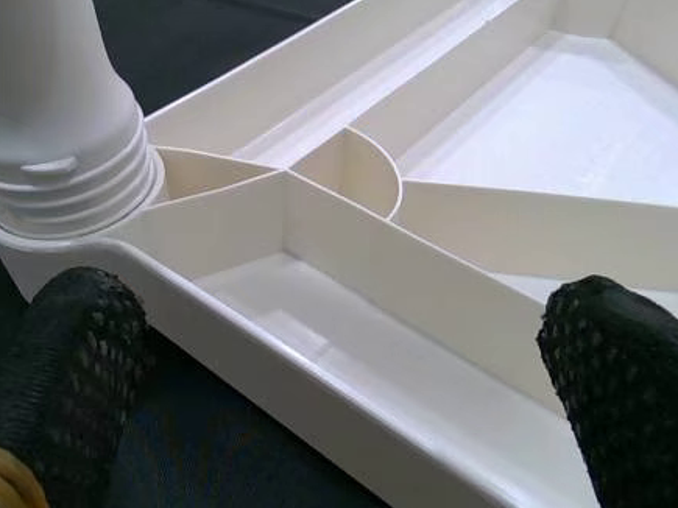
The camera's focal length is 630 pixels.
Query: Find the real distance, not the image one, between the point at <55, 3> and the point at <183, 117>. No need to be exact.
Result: The direct distance between the point at <55, 3> and the point at <183, 117> works out to 9cm.
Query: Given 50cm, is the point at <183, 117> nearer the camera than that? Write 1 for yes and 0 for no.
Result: 1
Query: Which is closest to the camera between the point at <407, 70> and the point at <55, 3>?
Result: Between the point at <407, 70> and the point at <55, 3>, the one closer to the camera is the point at <55, 3>.
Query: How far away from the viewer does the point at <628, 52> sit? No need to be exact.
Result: The camera is separated from the point at <628, 52> by 33cm.
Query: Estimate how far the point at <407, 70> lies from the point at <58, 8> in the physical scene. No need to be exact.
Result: The distance separating the point at <58, 8> and the point at <407, 70> is roughly 20cm.
